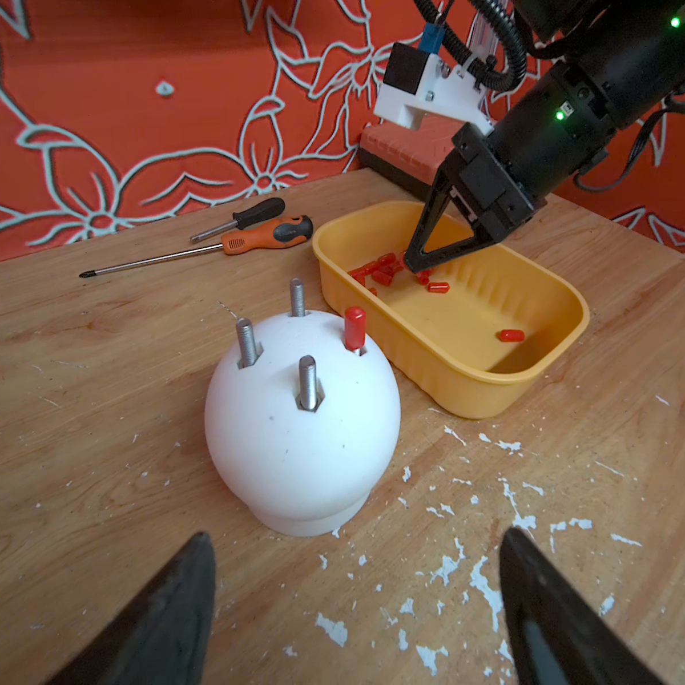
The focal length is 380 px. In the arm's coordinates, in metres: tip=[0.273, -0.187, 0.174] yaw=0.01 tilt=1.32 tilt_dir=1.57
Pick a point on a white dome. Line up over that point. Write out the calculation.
White dome: pixel (301, 433)
Spot straight below the gripper: (340, 680)
Offset right in the picture ≈ -0.023 m
Offset up in the picture ≈ 0.070 m
Picture right, in the arm's axes = (cos(yaw), sin(yaw)) = (cos(0.01), sin(0.01)) = (1.000, 0.010)
Picture up, in the arm's axes = (-sin(yaw), cos(yaw)) = (-0.010, 1.000)
Move = offset right × picture right + offset up × picture up = -0.023 × (1.000, 0.010) + 0.070 × (-0.010, 1.000) = (-0.024, 0.070) m
Target = tip + move = (0.273, -0.187) + (-0.024, 0.070) = (0.249, -0.117) m
Length of the move = √((-0.024)² + 0.070²) = 0.074 m
Lined up before moving (within 0.02 m)? 0.074 ≥ 0.02, so no
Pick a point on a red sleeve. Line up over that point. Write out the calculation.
Red sleeve: pixel (354, 329)
Spot straight below the gripper: (340, 680)
Offset right in the picture ≈ 0.001 m
Offset up in the picture ≈ 0.113 m
Picture right, in the arm's axes = (cos(yaw), sin(yaw)) = (cos(0.01), sin(0.01)) = (1.000, 0.010)
Picture up, in the arm's axes = (-sin(yaw), cos(yaw)) = (-0.010, 1.000)
Move = offset right × picture right + offset up × picture up = 0.001 × (1.000, 0.010) + 0.113 × (-0.010, 1.000) = (0.000, 0.113) m
Target = tip + move = (0.273, -0.187) + (0.000, 0.113) = (0.273, -0.074) m
Length of the move = √(0.000² + 0.113²) = 0.113 m
Lined up before moving (within 0.02 m)? 0.113 ≥ 0.02, so no
